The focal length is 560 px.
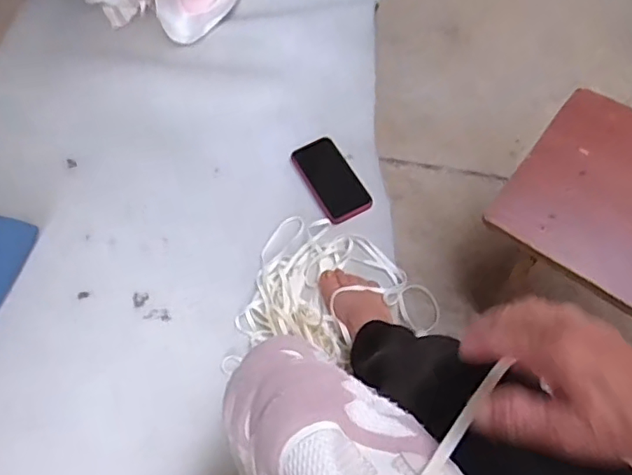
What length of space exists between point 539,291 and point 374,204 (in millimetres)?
344

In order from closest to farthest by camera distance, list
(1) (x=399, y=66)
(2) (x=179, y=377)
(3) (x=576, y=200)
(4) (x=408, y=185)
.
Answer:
(3) (x=576, y=200), (2) (x=179, y=377), (4) (x=408, y=185), (1) (x=399, y=66)

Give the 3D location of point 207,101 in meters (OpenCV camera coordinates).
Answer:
(-0.209, -0.261, 1.076)

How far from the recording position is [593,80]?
104.3 centimetres

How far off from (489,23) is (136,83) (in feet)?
2.325

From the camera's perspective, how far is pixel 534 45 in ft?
3.503

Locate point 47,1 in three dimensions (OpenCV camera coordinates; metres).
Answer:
(-0.569, -0.499, 1.187)

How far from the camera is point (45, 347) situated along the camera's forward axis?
839mm

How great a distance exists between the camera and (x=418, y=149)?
3.294 ft

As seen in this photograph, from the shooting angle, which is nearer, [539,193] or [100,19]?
[539,193]

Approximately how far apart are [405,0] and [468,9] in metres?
0.128

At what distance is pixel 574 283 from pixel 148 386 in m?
0.589

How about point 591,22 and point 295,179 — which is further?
point 591,22

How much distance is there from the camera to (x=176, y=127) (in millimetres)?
1051

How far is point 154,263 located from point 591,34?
0.927 meters

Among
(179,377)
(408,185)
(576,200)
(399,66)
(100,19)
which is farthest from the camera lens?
(100,19)

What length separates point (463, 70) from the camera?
104.4 cm

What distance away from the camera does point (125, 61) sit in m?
1.130

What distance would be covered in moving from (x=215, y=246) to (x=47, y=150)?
0.388m

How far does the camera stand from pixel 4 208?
96.8cm

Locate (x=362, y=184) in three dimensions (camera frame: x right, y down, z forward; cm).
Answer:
(7.9, -9.0, 94.9)

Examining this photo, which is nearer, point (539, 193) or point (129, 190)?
point (539, 193)

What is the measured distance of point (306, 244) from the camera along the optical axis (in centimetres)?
90.3
